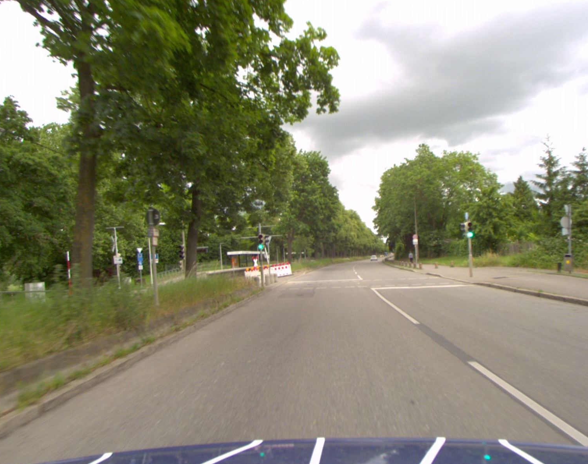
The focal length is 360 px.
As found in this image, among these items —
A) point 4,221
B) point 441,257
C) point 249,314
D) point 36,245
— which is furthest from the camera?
point 441,257

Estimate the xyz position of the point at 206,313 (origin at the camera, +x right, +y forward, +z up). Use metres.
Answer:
(-2.38, 9.98, -2.30)

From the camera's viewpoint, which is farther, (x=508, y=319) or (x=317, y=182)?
(x=317, y=182)

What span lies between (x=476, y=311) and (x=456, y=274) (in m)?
15.5

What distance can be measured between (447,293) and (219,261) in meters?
54.2

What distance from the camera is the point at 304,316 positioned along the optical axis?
1014cm

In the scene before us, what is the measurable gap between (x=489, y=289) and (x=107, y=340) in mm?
14562

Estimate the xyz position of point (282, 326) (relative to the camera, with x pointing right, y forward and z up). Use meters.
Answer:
(-0.23, 8.78, -2.38)

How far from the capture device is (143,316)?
22.6 feet

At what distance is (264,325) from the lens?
901 centimetres

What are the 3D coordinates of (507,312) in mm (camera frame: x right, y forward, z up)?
(6027, 9324, -2246)

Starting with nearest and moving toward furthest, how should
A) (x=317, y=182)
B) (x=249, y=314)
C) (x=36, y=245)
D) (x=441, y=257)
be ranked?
1. (x=249, y=314)
2. (x=36, y=245)
3. (x=317, y=182)
4. (x=441, y=257)

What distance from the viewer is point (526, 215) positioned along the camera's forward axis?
55491 mm

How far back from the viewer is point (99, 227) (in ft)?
137

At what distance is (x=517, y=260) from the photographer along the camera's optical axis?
2578 cm

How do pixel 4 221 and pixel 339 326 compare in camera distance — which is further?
pixel 4 221

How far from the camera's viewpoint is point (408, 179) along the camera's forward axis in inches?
1899

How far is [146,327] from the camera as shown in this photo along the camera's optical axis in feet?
24.1

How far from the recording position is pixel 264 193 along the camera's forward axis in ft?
59.4

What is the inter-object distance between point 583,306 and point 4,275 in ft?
110

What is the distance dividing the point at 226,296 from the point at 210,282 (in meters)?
0.73

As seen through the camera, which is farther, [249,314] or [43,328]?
[249,314]

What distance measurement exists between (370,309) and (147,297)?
666 centimetres
